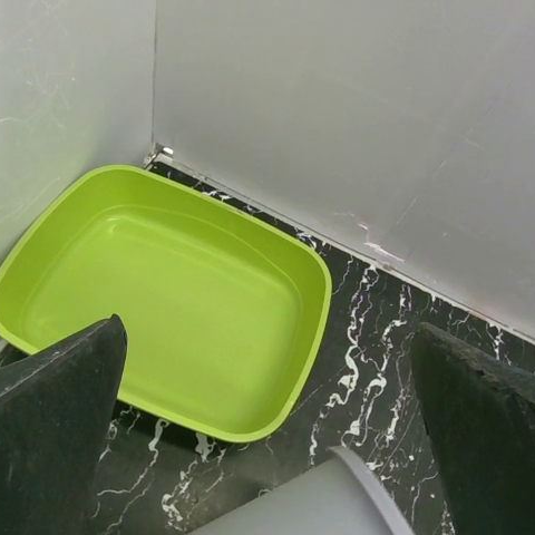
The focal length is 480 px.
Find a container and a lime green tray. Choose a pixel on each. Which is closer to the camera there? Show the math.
Container: at (331, 502), depth ≈ 31.5 cm
Lime green tray: at (140, 251), depth ≈ 66.0 cm
Compare the depths: 31.5 < 66.0
Closer to the camera: container
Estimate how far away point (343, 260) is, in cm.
74.3
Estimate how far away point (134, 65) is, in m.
0.61
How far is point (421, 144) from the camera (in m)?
0.60
